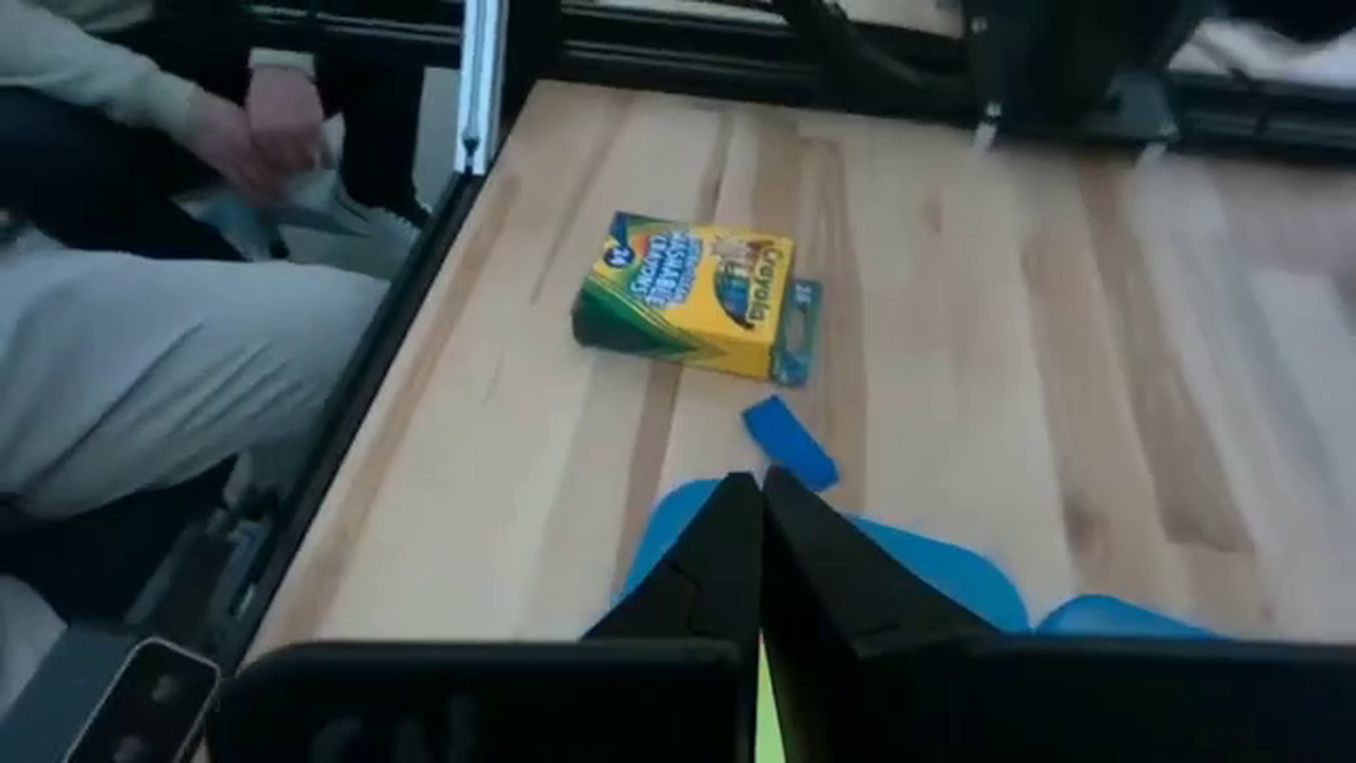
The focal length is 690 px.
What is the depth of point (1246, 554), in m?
0.29
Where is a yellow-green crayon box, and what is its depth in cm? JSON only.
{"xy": [693, 297], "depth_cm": 32.9}
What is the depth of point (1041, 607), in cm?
27.9
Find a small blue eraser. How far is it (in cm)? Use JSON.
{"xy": [774, 427], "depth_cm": 32.1}
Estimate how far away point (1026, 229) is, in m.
0.41
